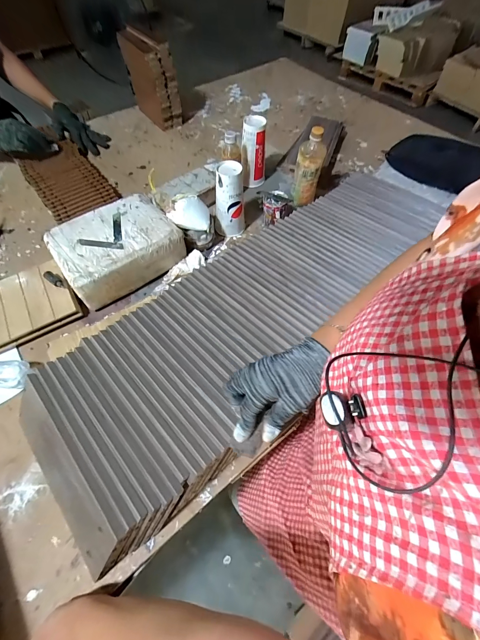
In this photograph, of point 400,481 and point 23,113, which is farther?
point 23,113

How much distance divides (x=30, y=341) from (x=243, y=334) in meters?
0.466

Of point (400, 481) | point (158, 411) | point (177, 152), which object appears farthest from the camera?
point (177, 152)

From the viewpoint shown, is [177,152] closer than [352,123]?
Yes

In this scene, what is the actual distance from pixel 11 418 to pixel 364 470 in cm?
60.5

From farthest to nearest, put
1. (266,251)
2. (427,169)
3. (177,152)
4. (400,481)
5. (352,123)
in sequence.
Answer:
1. (352,123)
2. (177,152)
3. (427,169)
4. (266,251)
5. (400,481)

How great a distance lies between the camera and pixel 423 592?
13.1cm

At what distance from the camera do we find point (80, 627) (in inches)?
11.54

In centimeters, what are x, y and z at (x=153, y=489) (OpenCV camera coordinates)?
(-11.3, 22.1, 36.0)

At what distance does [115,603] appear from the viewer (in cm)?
30.6

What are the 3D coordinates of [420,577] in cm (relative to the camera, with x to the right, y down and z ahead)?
(8.8, 12.6, 13.5)

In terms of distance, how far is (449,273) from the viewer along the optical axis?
0.644ft

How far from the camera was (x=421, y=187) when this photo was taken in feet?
2.267

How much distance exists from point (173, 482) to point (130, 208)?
60.6 cm

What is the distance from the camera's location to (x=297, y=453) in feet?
1.750

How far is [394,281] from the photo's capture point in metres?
0.251

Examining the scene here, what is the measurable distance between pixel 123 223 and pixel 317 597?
76.3 centimetres

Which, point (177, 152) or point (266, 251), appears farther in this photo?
point (177, 152)

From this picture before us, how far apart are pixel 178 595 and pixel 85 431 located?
0.996 metres

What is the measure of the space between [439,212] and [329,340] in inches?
20.75

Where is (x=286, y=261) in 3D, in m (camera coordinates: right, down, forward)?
(0.097, -0.122, 0.574)

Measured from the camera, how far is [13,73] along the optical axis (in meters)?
0.923

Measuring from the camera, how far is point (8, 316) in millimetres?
589
